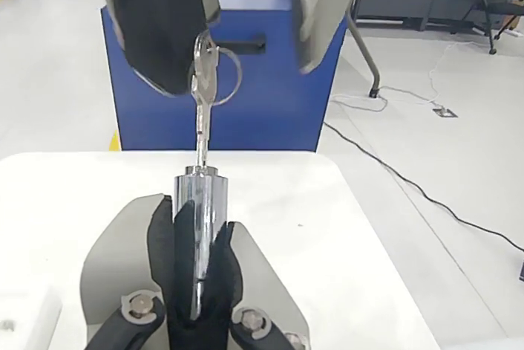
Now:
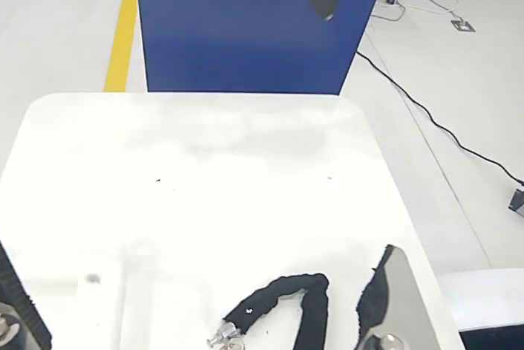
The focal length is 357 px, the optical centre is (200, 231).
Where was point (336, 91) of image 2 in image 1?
[311, 149]
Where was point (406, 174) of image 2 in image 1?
[404, 247]
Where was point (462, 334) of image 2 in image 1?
out of view
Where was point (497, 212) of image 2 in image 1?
[508, 283]
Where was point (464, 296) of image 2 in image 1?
out of view
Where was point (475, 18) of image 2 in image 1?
[456, 105]
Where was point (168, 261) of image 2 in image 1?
hidden
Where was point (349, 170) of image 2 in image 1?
[321, 218]
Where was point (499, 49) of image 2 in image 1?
[484, 131]
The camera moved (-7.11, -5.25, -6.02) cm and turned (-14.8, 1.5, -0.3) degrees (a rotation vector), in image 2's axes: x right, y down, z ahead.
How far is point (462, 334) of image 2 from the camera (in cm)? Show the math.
Match in image 1: out of view, so can't triangulate
Depth by eye ≈ 66.2 cm
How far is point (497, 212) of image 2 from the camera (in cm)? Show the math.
Match in image 1: (508, 283)
Lens distortion: too large to triangulate
Depth by eye ≈ 131.2 cm
